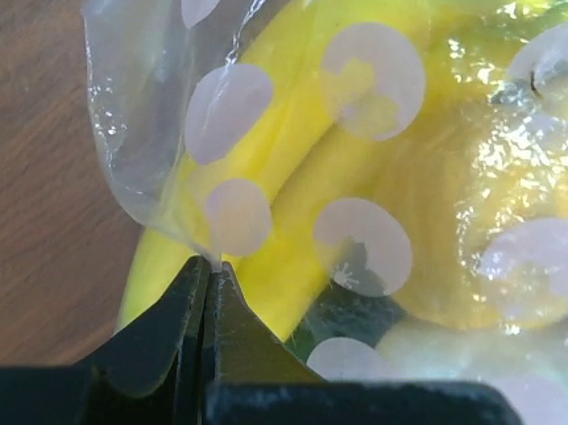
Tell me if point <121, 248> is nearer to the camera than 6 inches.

no

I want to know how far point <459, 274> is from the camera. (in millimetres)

141 millimetres

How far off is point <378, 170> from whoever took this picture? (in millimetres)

143 millimetres

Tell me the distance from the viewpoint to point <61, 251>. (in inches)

8.6 inches

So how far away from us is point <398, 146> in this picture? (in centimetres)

14.1 centimetres

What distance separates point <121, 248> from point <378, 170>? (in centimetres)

12.4 centimetres

